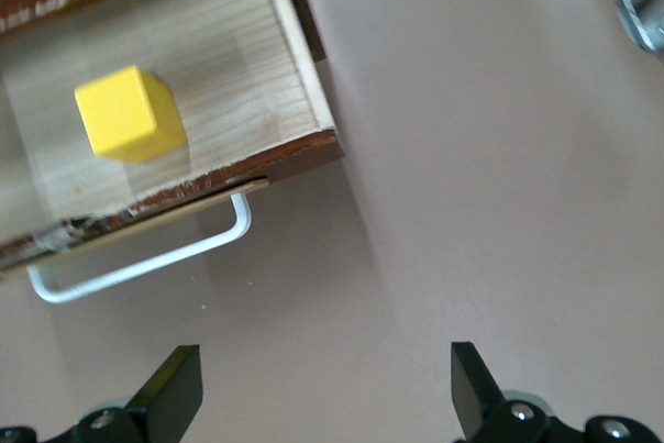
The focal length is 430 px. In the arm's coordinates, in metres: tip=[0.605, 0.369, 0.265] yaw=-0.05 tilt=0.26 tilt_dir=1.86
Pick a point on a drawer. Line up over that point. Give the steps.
Drawer: pixel (236, 35)
Spot straight below the gripper: (365, 287)
Offset right in the image ~ -0.092 m
Offset up in the image ~ 0.211 m
Image right, in the arm's axes = (cos(yaw), sin(yaw)) = (cos(-0.05), sin(-0.05)) = (0.999, -0.050)
Image up, in the arm's axes = (-sin(yaw), cos(yaw)) = (0.050, 0.999)
Move = offset right * image right + offset up * image up = -0.092 * (0.999, -0.050) + 0.211 * (0.050, 0.999) = (-0.081, 0.215) m
New position = tip + move = (0.605, 0.369) + (-0.081, 0.215) = (0.524, 0.584) m
Distance to move = sqrt((-0.081)**2 + 0.215**2) = 0.230 m
Lined up before the move (within 0.02 m)? 0.230 >= 0.02, so no
